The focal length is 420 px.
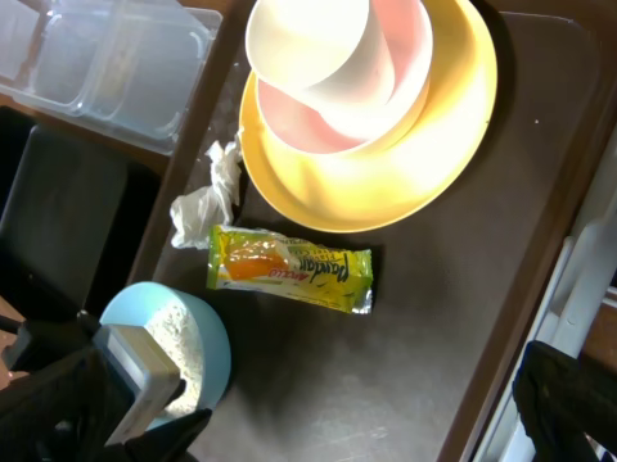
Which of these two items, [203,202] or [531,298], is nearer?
[531,298]

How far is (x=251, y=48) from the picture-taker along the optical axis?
0.23 m

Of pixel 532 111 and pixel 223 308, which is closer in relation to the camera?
pixel 532 111

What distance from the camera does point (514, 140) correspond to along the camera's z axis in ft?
0.82

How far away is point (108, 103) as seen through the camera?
0.31 metres

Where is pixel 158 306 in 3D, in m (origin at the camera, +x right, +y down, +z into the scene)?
(-0.113, 0.056, 0.312)

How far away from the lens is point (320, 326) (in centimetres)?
29.5

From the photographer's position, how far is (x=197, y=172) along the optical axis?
1.197 ft

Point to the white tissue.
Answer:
[206, 193]

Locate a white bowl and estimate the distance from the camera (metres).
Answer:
[387, 84], 0.245 metres

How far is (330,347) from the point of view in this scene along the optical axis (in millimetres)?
289

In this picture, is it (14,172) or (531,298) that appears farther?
(14,172)

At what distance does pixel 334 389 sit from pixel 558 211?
17.8cm

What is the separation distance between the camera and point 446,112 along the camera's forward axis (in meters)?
0.27

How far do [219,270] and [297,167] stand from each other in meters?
0.10

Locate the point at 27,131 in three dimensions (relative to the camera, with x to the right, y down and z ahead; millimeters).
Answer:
(-345, -122, 504)

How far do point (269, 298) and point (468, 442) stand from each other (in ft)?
0.53

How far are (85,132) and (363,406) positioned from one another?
1.318ft

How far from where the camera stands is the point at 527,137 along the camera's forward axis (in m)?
0.25
